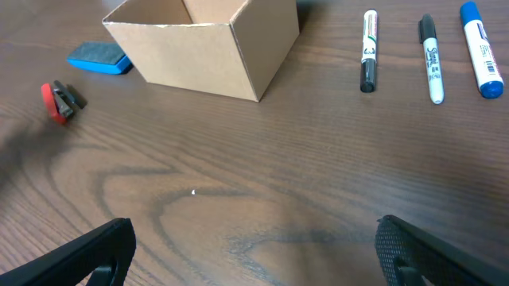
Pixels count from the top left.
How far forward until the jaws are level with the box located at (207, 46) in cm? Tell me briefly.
18.9cm more.
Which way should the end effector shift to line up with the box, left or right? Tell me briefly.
Left, judging by the image.
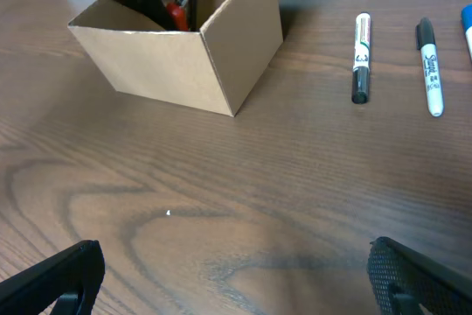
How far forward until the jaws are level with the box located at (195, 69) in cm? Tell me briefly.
19.7cm more.
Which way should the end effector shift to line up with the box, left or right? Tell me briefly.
Left, judging by the image.
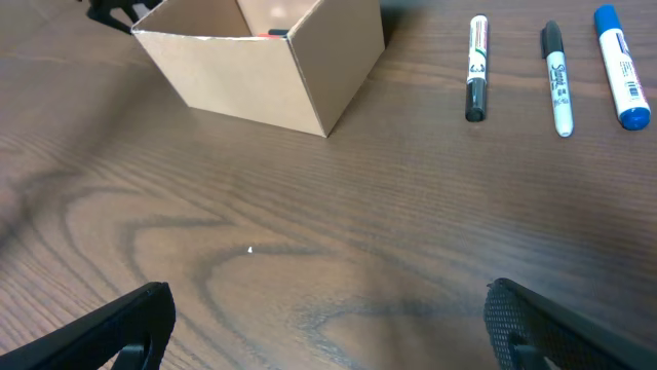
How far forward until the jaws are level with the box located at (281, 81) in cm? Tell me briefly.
19.7cm more.
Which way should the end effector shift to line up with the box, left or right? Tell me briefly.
Left, judging by the image.
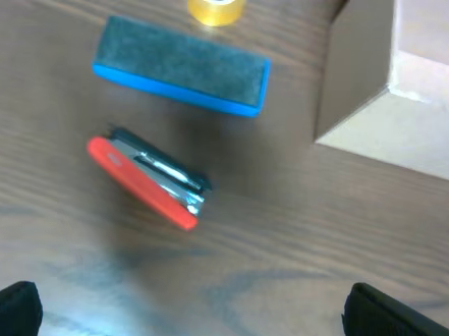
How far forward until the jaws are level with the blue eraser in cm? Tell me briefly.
22.0cm more.
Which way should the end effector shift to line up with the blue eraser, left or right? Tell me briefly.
Left, judging by the image.
